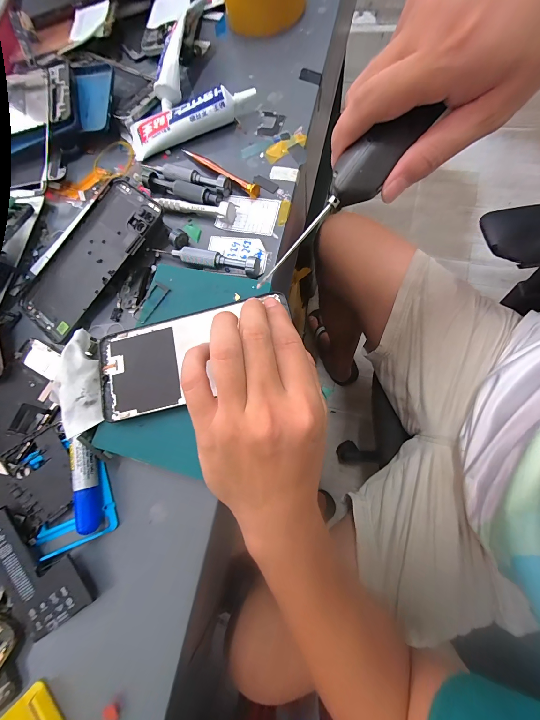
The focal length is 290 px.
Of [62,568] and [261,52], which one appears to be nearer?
[62,568]

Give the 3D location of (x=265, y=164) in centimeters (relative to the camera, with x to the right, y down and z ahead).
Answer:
(-0.5, -20.1, 29.3)

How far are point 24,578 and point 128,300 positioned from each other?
0.755 feet

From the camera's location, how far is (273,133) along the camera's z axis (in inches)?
11.82

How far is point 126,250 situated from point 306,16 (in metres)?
0.350

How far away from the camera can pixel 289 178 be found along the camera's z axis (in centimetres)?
28.6

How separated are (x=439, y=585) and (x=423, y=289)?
0.397 meters

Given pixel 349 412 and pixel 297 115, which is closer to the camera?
pixel 297 115

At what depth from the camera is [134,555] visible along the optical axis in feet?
0.733

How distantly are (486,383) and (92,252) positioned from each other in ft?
1.580

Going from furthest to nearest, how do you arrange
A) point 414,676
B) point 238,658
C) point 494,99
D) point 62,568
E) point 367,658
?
point 238,658 > point 414,676 > point 367,658 > point 62,568 > point 494,99

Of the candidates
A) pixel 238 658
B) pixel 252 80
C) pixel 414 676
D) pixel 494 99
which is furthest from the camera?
pixel 238 658

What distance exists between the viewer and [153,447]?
0.721 ft

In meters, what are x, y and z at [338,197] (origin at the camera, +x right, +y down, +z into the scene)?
(0.050, -0.118, 0.207)

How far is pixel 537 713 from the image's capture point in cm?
18.7

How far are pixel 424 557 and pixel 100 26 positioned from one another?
2.503ft

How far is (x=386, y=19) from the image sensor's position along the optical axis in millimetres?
1335

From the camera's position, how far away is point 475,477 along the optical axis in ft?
1.136

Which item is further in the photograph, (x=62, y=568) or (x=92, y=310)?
(x=92, y=310)

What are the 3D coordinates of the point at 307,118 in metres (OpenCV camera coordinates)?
(0.039, -0.253, 0.299)

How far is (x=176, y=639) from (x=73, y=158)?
48.1 cm

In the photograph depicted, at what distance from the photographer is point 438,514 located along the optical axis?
1.252 feet

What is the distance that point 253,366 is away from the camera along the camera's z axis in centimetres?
17.1
